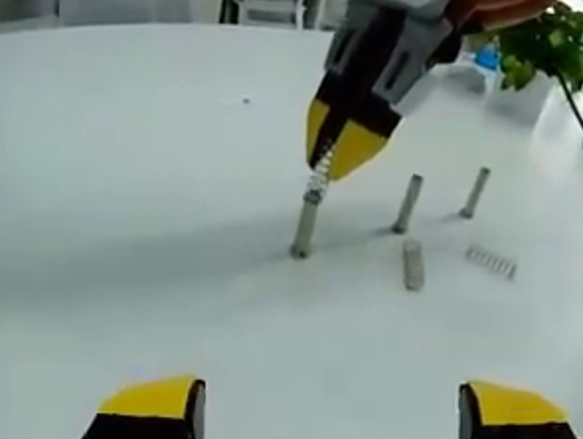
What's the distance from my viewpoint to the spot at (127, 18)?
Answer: 106.8cm
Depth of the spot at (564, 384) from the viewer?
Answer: 24.9cm
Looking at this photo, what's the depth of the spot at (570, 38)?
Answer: 67.6cm
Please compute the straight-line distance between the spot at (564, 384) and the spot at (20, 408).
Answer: 36.3cm
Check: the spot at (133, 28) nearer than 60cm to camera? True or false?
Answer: false
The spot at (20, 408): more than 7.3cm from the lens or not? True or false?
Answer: true
